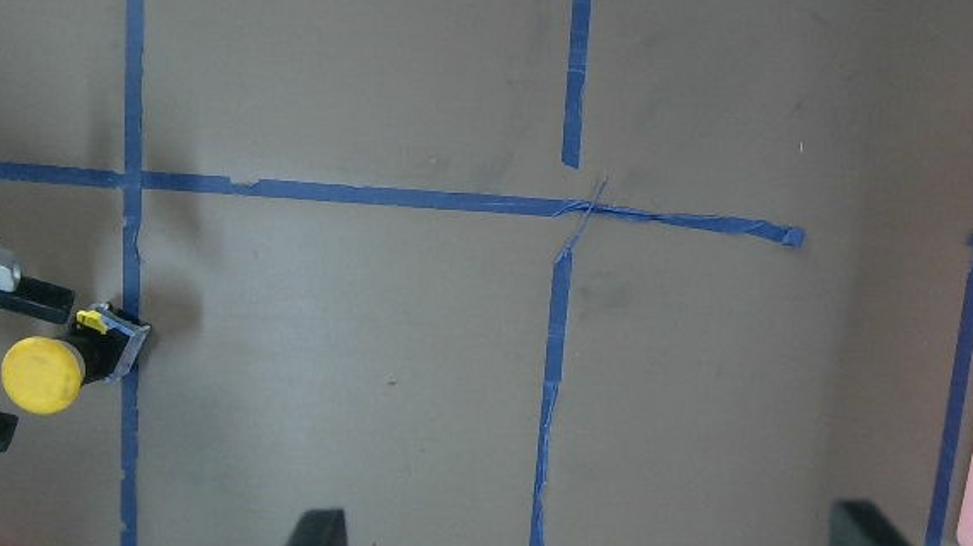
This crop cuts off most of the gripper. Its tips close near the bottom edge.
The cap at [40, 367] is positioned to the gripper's left.
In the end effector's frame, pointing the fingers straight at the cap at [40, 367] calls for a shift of 245 mm left and 27 mm down.
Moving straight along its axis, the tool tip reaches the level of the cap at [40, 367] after 213 mm.
